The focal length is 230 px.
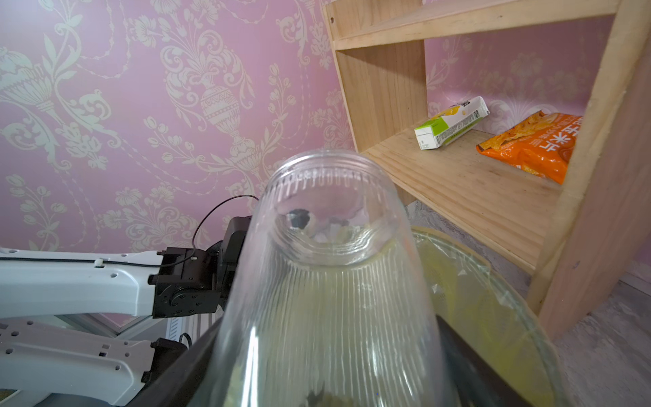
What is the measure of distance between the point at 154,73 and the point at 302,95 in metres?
0.318

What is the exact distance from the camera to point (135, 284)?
272 mm

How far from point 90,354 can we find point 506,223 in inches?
22.09

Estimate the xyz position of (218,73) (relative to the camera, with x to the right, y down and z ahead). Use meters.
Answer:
(-0.240, -0.263, 0.508)

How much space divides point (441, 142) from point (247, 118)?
1.457ft

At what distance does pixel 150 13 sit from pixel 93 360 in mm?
542

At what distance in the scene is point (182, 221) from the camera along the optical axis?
602 millimetres

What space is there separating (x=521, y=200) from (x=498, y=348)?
0.197m

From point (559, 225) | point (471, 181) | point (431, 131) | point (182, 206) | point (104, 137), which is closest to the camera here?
point (559, 225)

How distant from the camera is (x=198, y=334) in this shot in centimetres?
55.5

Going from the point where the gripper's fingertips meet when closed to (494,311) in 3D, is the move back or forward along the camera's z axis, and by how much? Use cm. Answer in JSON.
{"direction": "forward", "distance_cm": 8.5}

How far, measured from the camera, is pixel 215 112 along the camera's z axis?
535 millimetres

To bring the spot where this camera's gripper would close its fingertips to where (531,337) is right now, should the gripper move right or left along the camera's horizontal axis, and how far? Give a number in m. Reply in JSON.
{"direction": "right", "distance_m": 0.134}

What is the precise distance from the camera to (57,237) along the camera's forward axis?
508 mm

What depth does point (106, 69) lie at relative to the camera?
43.6cm

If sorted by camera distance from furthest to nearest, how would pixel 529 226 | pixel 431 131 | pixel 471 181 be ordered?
pixel 431 131 > pixel 471 181 > pixel 529 226

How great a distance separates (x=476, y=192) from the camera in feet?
1.088

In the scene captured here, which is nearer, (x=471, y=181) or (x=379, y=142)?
(x=471, y=181)

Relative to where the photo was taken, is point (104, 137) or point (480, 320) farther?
point (104, 137)

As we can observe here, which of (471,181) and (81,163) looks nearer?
(471,181)

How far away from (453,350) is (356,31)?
0.478 metres

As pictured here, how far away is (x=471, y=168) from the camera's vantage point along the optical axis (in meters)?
0.376

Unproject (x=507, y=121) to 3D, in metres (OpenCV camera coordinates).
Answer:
(0.373, -0.151, 0.470)

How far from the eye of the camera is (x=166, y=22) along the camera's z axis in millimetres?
443

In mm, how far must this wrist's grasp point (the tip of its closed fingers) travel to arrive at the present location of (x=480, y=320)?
178

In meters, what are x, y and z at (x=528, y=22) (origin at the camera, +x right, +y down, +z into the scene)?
(0.128, -0.105, 0.144)

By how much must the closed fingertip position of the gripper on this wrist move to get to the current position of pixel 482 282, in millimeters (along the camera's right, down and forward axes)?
(130, 13, 94)
